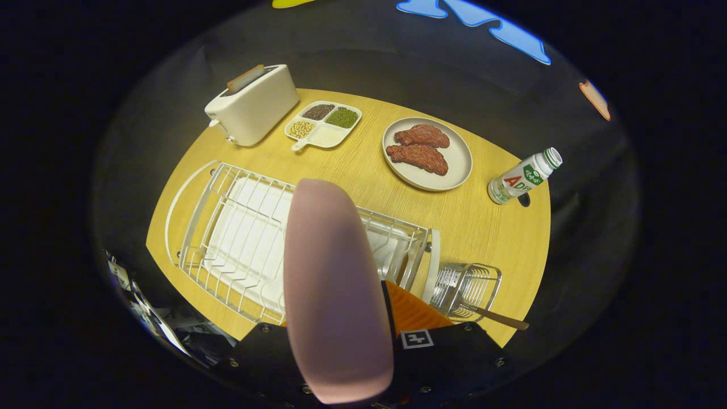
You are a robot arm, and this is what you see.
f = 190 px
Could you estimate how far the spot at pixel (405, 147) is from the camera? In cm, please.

about 36.6 cm

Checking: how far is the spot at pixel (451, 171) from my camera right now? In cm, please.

about 36.5 cm

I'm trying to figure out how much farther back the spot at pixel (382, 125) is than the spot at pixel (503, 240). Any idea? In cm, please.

about 7.9 cm

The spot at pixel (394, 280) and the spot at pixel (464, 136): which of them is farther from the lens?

the spot at pixel (464, 136)

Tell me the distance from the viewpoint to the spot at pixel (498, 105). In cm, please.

about 31.8 cm

